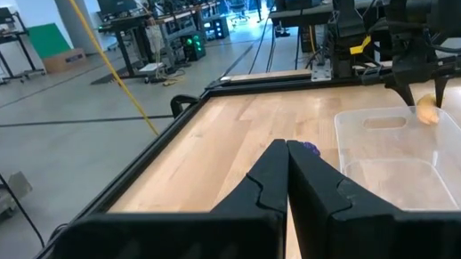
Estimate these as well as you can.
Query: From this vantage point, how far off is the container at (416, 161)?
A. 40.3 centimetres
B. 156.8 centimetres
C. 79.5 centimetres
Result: A
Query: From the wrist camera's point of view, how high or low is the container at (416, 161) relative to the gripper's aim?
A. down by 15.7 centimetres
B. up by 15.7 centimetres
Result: A
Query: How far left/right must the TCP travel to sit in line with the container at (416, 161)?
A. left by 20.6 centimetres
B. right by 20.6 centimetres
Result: B
